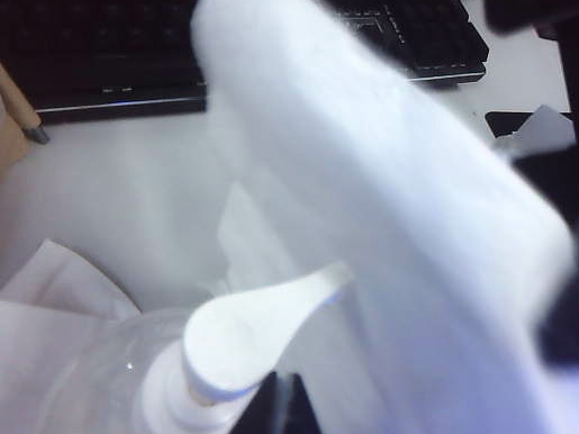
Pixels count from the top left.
**Before approaching the keyboard seen at [82, 11], how far must I move horizontally and vertically to be lined up?**
Left: 14.0 centimeters / up: 1.8 centimeters.

**In gripper-forward terms, how far away is the keyboard seen at [82, 11] from the tips?**
24.5 centimeters.

